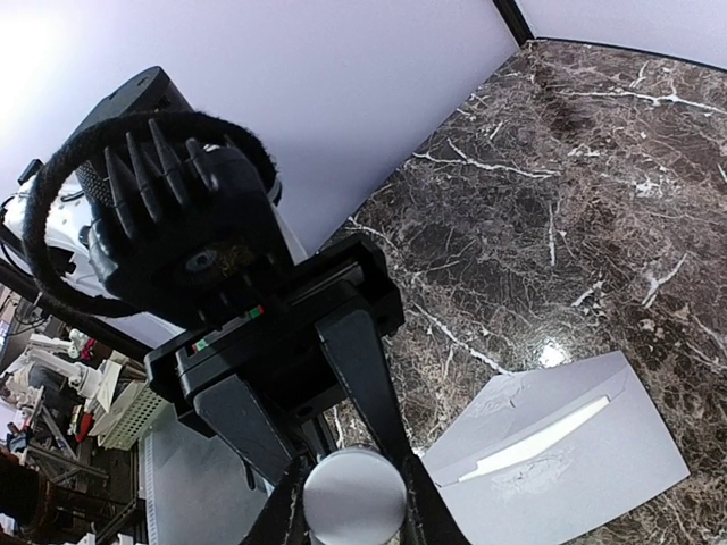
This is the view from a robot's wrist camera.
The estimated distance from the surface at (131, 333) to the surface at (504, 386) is 0.686 metres.
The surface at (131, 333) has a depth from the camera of 0.686 metres.
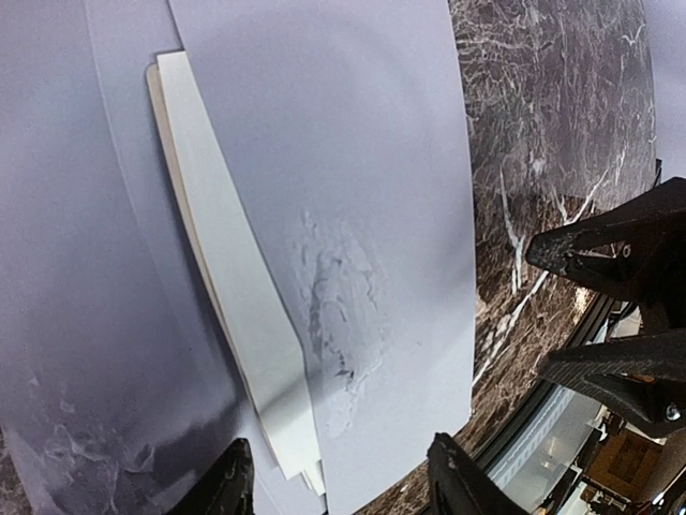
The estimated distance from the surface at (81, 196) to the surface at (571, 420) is 0.529 metres.
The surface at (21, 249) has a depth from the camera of 0.060 metres.
